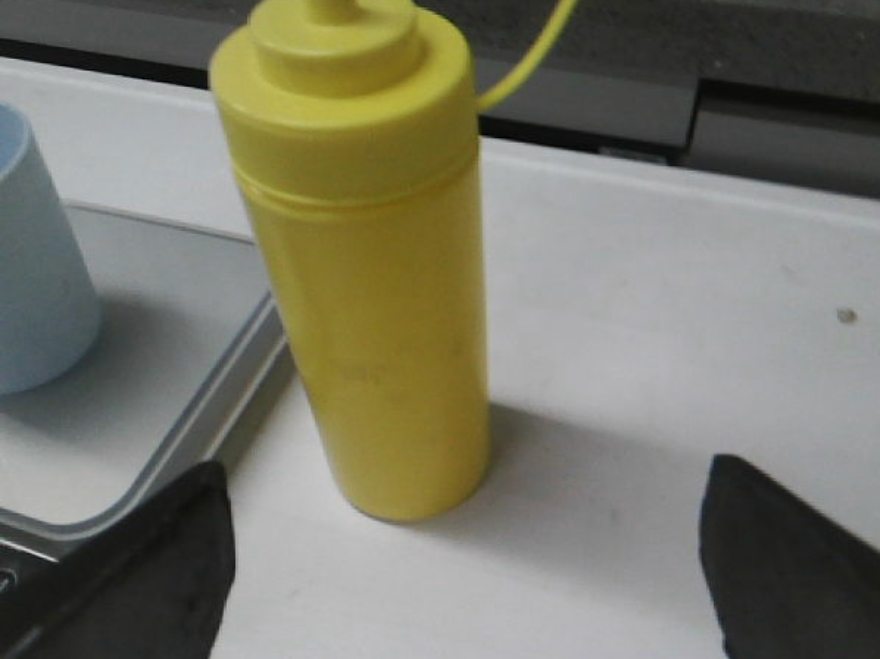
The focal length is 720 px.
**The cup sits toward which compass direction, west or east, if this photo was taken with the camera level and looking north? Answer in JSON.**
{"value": "west"}

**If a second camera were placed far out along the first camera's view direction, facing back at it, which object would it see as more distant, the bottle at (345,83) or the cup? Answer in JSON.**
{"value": "the bottle"}

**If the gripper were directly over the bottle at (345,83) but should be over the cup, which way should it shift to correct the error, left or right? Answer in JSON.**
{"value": "left"}

